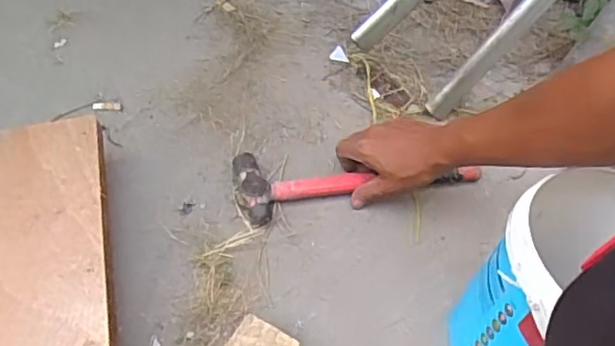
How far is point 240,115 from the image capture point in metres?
0.72

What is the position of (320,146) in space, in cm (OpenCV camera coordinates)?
(1.6, -3.4, 72.3)

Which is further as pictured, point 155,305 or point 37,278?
point 155,305

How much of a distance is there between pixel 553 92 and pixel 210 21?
0.52 m

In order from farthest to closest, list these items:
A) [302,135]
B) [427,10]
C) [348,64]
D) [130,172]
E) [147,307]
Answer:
1. [427,10]
2. [348,64]
3. [302,135]
4. [130,172]
5. [147,307]

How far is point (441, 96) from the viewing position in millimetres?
763

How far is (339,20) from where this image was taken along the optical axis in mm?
877

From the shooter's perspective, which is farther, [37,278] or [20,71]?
[20,71]

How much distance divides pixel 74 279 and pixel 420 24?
0.66m

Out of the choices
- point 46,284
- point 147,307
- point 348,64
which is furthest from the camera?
point 348,64

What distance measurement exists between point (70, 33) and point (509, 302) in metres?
0.62

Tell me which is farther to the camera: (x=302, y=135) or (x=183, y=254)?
(x=302, y=135)

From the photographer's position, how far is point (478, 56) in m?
0.74

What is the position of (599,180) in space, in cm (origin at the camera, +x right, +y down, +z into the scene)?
(26.5, 0.6, 51.5)

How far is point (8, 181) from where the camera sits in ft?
1.79

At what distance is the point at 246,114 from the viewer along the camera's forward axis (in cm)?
72.7

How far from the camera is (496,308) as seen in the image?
1.554ft

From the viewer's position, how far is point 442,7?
96.0 cm

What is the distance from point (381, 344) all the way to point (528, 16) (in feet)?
1.52

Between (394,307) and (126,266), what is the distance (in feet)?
0.92

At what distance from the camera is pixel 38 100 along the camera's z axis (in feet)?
2.23

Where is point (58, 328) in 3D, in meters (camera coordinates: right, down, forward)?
(-0.203, 0.127, 0.464)

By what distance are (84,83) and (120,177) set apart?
0.15 m
